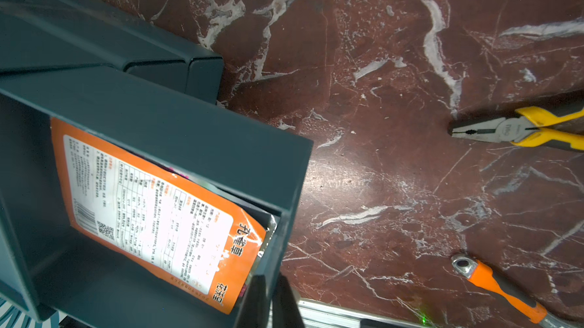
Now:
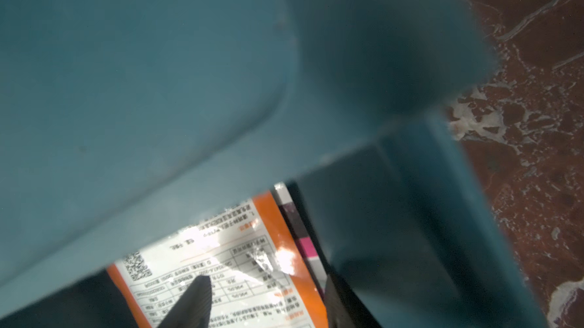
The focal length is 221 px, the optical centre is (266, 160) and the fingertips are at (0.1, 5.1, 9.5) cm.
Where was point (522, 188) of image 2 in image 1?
[345, 1]
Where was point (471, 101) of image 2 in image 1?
out of view
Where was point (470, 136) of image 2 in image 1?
[289, 0]
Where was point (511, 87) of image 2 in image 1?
out of view
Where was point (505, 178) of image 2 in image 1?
[331, 5]
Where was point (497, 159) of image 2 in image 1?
out of view
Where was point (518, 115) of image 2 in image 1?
out of view
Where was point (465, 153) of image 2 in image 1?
[296, 15]
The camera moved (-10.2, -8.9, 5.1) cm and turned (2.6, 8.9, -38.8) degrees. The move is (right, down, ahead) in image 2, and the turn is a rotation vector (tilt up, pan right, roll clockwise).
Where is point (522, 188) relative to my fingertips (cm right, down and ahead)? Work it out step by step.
Same point in image 1: (345, 1)
Lens distortion: small
With the camera's turn undone = (345, 1) rotated by (-2.6, -8.9, 38.8) degrees = (379, 91)
Disparity in x = 379 - 522 = -143 px
Pixels from centre = 379 - 266 = 113 px
Depth = (focal length * move right - pixels from centre * move ahead) / disparity = (221 * (-10.2) - 113 * 5.1) / (-143) = (-2254.2 - 576.3) / (-143) = -2830.5 / (-143) = 19.8 cm
Right of the camera ≈ 23.0 cm
Down from the camera ≈ 2.3 cm
From the fingertips = (right, down, depth) - fingertips = (23.0, 2.3, 19.8) - (0.1, 5.1, 9.5) = (22.9, -2.8, 10.3) cm
Between the fingers? no
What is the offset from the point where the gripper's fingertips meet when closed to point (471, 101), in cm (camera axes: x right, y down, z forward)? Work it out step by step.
Same point in image 1: out of view, so can't triangulate
Depth ≈ 19.3 cm
Right of the camera ≈ 17.9 cm
Down from the camera ≈ -4.8 cm
From the fingertips = (right, down, depth) - fingertips = (17.9, -4.8, 19.3) - (0.1, 5.1, 9.5) = (17.8, -9.9, 9.8) cm
Between the fingers? no
